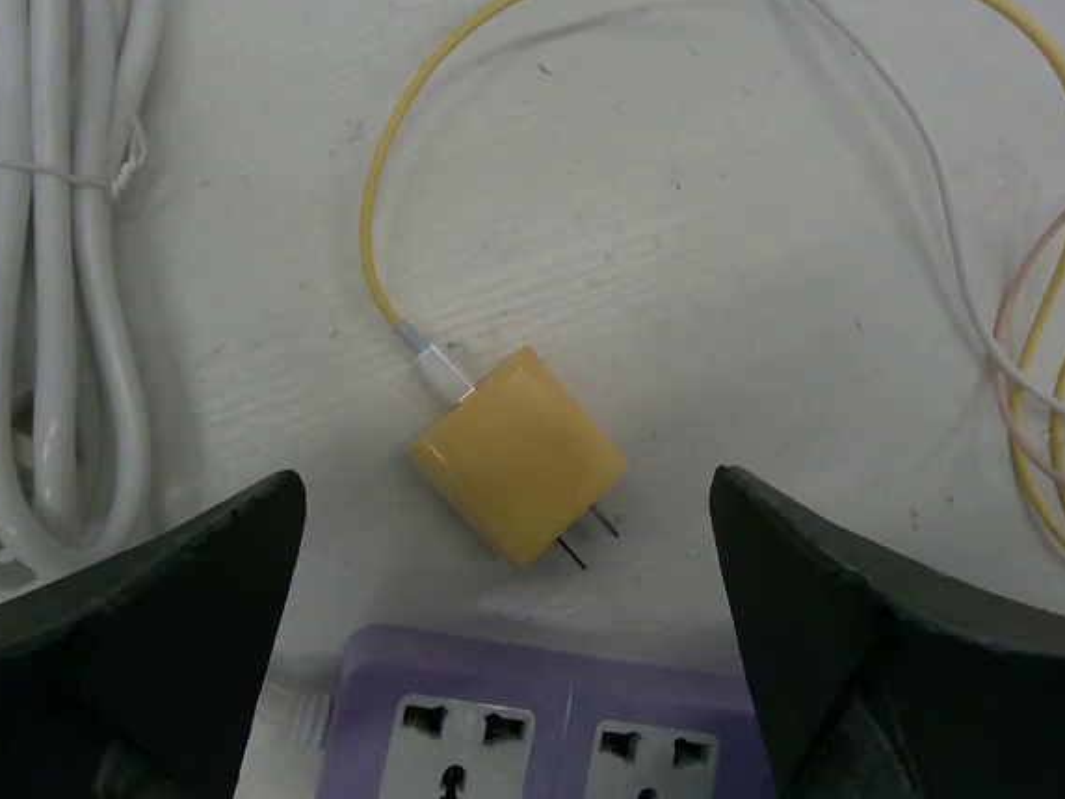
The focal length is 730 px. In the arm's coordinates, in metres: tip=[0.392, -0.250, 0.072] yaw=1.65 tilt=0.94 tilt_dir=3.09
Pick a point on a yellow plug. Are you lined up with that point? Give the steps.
Yellow plug: at (515, 478)
Spot straight below the gripper: (490, 468)
Offset right in the image ≈ 0.007 m
Offset up in the image ≈ -0.003 m
Image right, in the arm's axes = (cos(yaw), sin(yaw)) = (cos(1.65), sin(1.65)) = (-0.079, 0.997)
Image up, in the arm's axes = (-sin(yaw), cos(yaw)) = (-0.997, -0.079)
Move = offset right × image right + offset up × image up = 0.007 × (-0.079, 0.997) + (-0.003) × (-0.997, -0.079) = (0.002, 0.007) m
Goal = tip + move = (0.392, -0.250) + (0.002, 0.007) = (0.394, -0.243) m
Length of the move = √(0.002² + 0.007²) = 0.007 m
Lined up (within 0.02 m)? 0.007 < 0.02, so yes
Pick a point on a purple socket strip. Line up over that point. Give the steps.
Purple socket strip: at (500, 729)
Spot straight below the gripper: (490, 468)
Offset right in the image ≈ 0.003 m
Offset up in the image ≈ -0.061 m
Image right, in the arm's axes = (cos(yaw), sin(yaw)) = (cos(1.65), sin(1.65)) = (-0.079, 0.997)
Image up, in the arm's axes = (-sin(yaw), cos(yaw)) = (-0.997, -0.079)
Move = offset right × image right + offset up × image up = 0.003 × (-0.079, 0.997) + (-0.061) × (-0.997, -0.079) = (0.061, 0.008) m
Goal = tip + move = (0.392, -0.250) + (0.061, 0.008) = (0.453, -0.242) m
Length of the move = √(0.061² + 0.008²) = 0.062 m
Already lined up (within 0.02 m)? 0.062 ≥ 0.02, so no
